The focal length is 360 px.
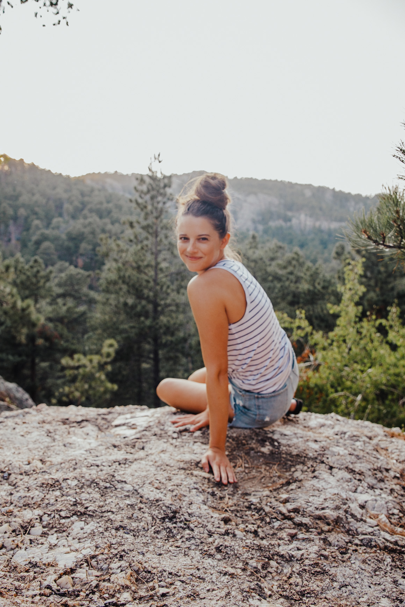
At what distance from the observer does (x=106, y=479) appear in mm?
1564

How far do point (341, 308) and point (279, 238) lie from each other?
67407 mm

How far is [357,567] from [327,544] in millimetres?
129

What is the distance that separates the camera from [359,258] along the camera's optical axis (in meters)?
4.55

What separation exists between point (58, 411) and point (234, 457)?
136 cm

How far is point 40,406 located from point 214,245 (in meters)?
1.80

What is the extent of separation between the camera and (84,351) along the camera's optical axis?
700 inches

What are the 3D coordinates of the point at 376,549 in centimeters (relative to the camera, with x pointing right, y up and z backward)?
(64, -91, -131)

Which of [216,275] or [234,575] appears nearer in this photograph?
[234,575]

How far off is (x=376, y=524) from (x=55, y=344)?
1589 cm

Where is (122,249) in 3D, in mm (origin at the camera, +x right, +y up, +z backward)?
(-3040, 2039, -13599)

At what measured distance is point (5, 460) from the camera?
1.68 metres

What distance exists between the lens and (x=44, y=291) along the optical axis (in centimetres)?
1652

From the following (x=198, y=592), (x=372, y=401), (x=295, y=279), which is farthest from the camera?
(x=295, y=279)

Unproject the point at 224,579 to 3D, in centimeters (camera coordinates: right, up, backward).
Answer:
(7, -87, -111)

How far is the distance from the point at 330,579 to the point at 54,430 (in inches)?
64.8

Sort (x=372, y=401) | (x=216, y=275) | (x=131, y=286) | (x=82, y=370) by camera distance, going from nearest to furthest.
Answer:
(x=216, y=275), (x=372, y=401), (x=82, y=370), (x=131, y=286)

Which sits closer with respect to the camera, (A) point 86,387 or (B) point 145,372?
(A) point 86,387

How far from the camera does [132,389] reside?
48.3 ft

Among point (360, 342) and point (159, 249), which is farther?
point (159, 249)

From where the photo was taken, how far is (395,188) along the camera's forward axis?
2.17 metres

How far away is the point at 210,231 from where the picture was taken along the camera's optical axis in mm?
1850

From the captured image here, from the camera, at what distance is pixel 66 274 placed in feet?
76.6
